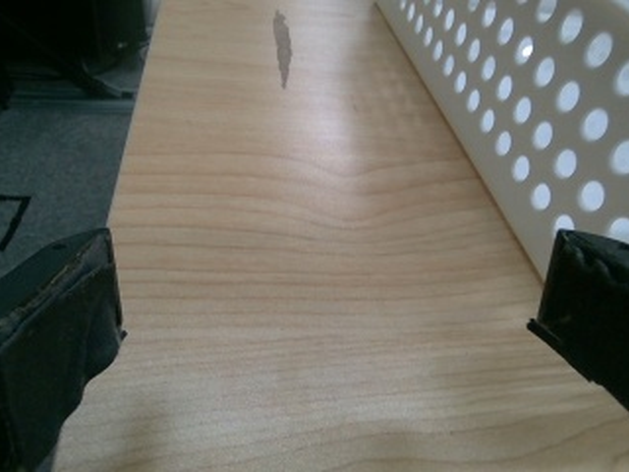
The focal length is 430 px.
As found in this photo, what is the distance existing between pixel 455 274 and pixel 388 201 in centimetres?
3.9

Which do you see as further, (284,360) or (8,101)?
(8,101)

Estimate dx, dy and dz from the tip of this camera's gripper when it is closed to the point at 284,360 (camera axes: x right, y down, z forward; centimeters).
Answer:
(-1.1, 2.9, 1.0)

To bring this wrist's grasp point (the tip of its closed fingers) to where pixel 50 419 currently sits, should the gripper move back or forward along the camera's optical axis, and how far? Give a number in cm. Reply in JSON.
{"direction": "back", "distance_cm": 5.0}

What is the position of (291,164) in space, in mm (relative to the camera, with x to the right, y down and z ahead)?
(-10, -30, 181)

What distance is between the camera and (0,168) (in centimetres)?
96.6

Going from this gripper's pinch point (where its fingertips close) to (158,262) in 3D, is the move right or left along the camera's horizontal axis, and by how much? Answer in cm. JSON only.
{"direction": "left", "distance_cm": 5.4}

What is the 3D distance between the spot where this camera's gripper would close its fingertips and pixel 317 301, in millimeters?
29

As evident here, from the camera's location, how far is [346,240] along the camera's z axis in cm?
15.8

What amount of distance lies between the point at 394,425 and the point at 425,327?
0.114ft

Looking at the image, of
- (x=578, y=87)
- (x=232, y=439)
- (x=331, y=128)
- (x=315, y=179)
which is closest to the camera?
(x=232, y=439)

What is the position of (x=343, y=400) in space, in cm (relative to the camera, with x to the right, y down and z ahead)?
(0.8, 4.6, 12.0)

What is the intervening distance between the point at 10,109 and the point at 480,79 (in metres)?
1.314

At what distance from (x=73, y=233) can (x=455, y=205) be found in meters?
0.915

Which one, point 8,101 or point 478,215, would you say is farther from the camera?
point 8,101

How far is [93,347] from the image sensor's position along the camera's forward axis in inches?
3.02

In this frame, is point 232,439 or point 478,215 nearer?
point 232,439

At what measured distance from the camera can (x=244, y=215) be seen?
0.520ft

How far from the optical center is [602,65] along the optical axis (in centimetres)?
12.9

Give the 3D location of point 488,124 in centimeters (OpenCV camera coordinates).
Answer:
(7.3, -4.7, 18.4)

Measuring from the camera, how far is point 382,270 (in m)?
0.152

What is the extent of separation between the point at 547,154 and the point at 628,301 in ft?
0.307

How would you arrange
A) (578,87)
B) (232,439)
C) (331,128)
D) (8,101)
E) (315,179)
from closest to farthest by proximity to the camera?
(232,439), (578,87), (315,179), (331,128), (8,101)

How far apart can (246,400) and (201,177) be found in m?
0.089

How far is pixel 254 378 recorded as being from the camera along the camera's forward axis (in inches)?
4.69

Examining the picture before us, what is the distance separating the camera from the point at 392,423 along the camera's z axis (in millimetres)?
118

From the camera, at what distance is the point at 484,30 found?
0.182 meters
